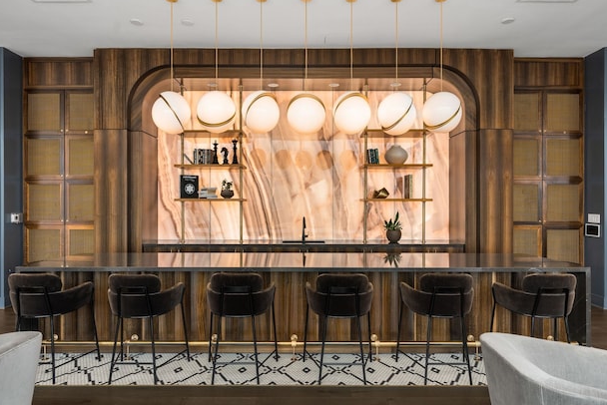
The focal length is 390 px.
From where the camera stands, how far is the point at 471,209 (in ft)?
15.2

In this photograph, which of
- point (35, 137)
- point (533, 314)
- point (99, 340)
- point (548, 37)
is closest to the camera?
point (533, 314)

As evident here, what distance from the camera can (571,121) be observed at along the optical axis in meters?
4.95

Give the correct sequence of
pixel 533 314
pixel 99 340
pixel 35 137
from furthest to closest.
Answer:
pixel 35 137 → pixel 99 340 → pixel 533 314

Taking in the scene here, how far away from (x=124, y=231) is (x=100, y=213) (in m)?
0.36

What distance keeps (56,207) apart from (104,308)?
2578 mm

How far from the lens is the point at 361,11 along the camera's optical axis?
3.74 m

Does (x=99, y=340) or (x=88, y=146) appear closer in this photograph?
(x=99, y=340)

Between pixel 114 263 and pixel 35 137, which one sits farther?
pixel 35 137

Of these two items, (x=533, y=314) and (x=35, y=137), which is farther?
(x=35, y=137)

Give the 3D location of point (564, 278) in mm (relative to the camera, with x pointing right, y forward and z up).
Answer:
(1820, 2696, -532)

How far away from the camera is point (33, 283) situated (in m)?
2.75

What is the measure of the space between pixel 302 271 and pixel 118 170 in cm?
280

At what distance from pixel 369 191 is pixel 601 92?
117 inches

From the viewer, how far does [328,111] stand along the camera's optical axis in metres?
5.29

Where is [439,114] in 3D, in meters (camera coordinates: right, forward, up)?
(1.04, 2.97, 0.68)

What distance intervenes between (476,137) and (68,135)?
515cm

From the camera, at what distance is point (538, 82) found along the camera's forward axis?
4.90 m

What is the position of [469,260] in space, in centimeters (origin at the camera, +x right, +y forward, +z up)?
(138, 322, -49)

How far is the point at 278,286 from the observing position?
3251mm

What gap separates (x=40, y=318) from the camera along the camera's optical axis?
10.5ft

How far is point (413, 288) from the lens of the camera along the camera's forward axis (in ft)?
10.0

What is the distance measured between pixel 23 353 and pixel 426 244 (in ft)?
13.3
